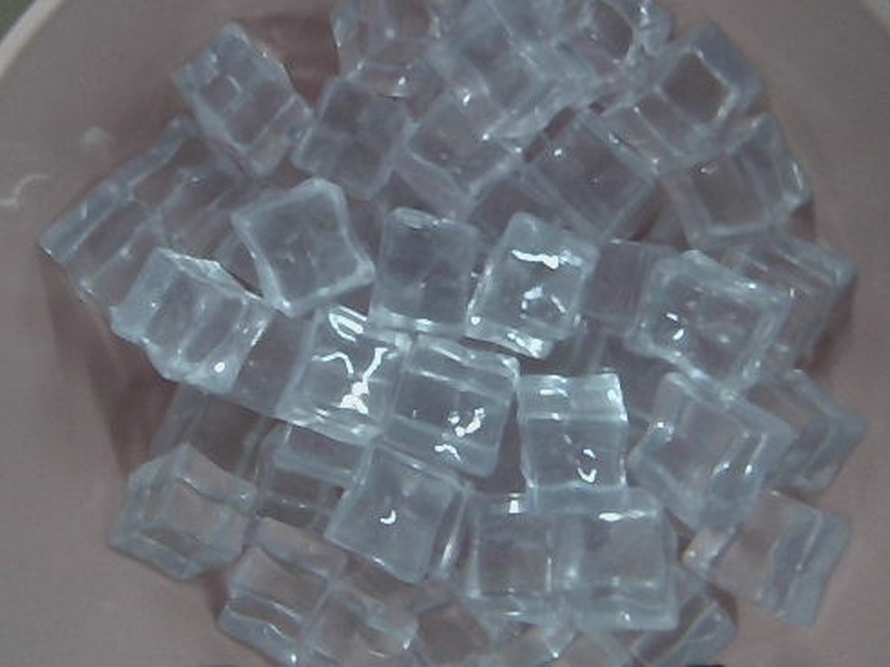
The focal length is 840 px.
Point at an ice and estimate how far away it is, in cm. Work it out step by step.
Pixel: (774, 559)
Edges: (713, 527), (826, 575)
Apparent size = √((826 - 713)² + (575 - 527)²) = 123 px
Physical size ≈ 2.4 cm
Distance = focal length × physical size / apparent size = 840 × 2.4 / 123 = 16.4 cm
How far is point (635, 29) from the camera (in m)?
0.175
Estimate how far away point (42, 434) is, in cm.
17.7
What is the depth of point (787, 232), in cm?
18.3
